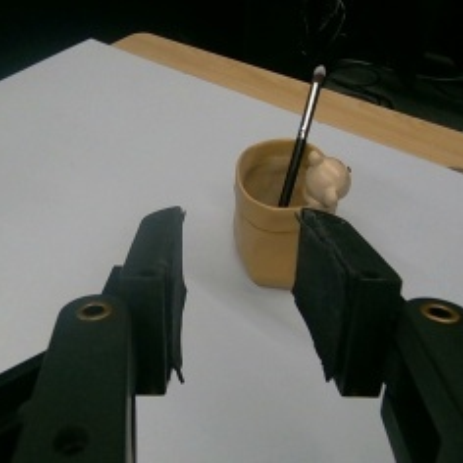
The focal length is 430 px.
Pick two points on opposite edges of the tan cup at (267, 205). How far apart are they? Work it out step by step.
Physical span: about 10.4 cm
Edge pixels: (252, 279), (282, 139)
Span in the image = sqrt((282 - 252)^2 + (279 - 139)^2) = 143 px
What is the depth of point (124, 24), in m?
0.879
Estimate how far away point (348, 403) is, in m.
0.255
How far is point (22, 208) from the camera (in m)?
0.398
